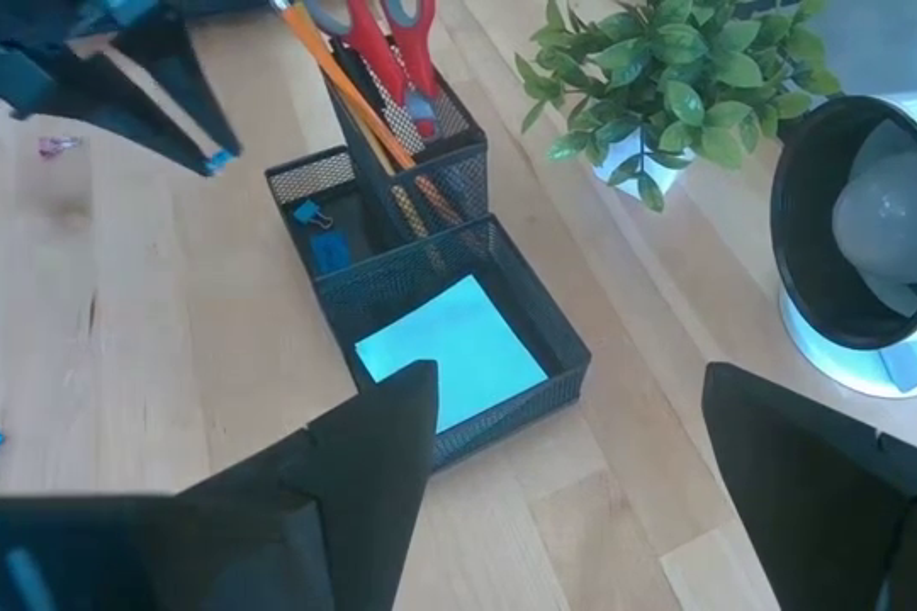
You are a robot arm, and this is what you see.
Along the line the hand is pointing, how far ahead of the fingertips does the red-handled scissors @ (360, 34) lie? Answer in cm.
17.6 centimeters
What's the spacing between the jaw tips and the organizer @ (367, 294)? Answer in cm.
22.8 centimeters
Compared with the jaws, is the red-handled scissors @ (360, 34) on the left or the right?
left
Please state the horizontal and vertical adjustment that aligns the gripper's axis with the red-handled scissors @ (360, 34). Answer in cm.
left 8.4 centimeters, up 8.3 centimeters
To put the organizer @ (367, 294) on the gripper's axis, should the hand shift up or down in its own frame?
down
